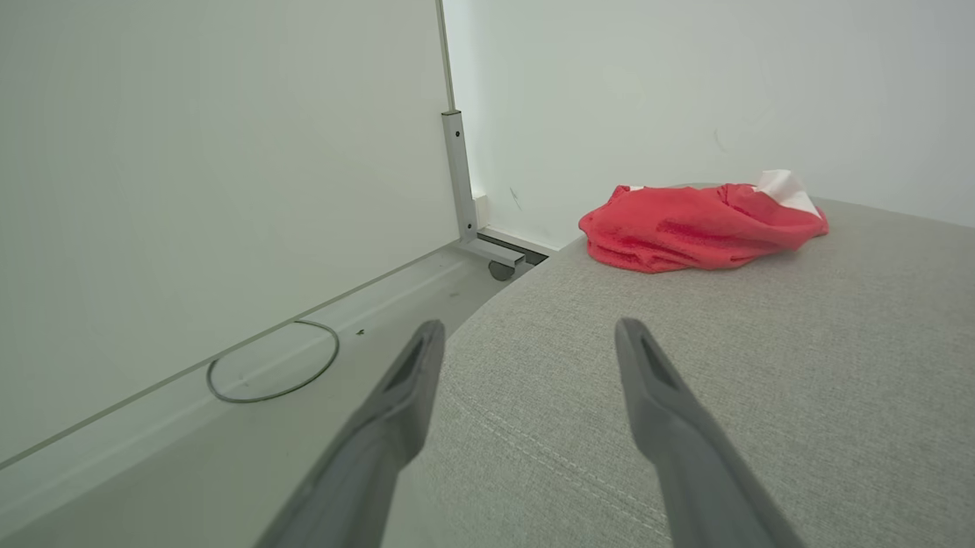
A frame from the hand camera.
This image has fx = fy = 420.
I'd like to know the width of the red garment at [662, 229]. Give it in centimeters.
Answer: 6.4cm
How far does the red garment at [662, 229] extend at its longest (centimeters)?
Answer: 19.9cm
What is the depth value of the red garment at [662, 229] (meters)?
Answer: 0.349m
